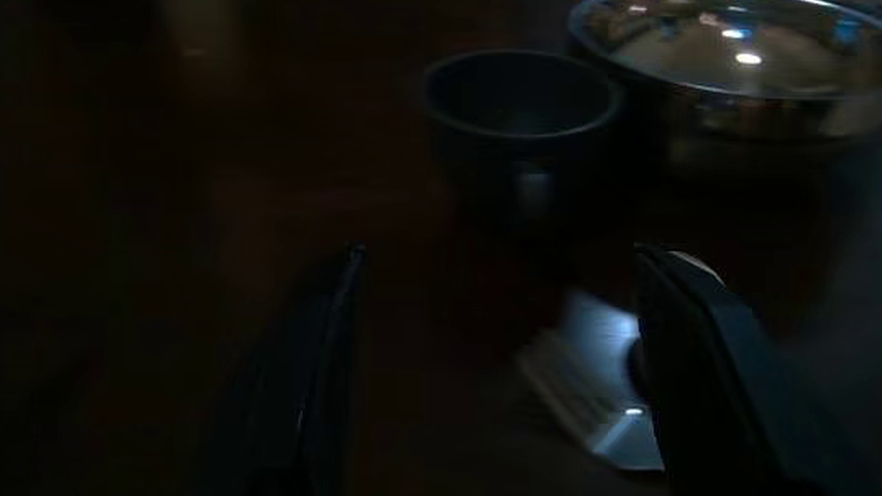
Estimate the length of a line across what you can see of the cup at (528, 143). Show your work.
True span ≈ 8.6 cm
Edge pixels: (433, 133), (609, 152)
Span in the image = sqrt((609 - 433)^2 + (152 - 133)^2) = 177 px
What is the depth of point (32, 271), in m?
0.315
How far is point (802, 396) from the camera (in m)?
0.072
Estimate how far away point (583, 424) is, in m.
0.245
